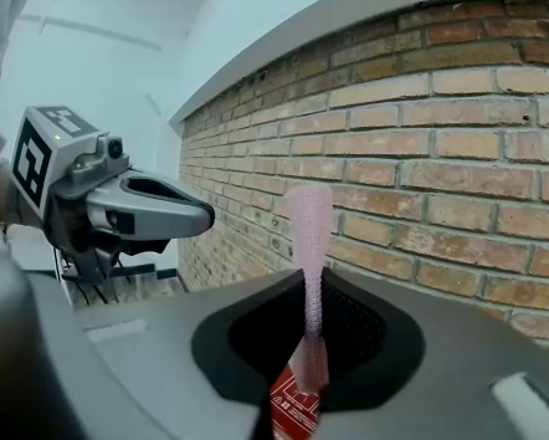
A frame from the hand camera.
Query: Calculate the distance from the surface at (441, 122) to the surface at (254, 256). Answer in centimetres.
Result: 66.9
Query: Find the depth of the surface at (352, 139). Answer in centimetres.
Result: 35.1
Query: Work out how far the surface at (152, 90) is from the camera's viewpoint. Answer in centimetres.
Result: 135.7
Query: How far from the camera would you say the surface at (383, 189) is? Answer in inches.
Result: 12.6
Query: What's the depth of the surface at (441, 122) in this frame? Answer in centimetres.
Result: 20.8
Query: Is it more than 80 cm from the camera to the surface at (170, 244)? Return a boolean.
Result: true
